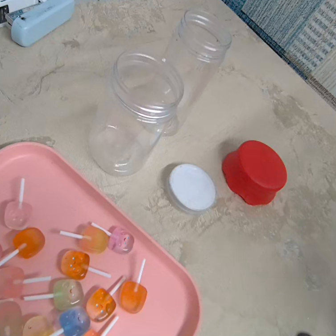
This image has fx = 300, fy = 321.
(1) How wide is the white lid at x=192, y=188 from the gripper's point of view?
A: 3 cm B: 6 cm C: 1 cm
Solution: B
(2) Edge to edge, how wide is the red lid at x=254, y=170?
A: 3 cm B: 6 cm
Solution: B
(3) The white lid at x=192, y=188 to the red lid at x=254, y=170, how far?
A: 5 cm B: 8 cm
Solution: B
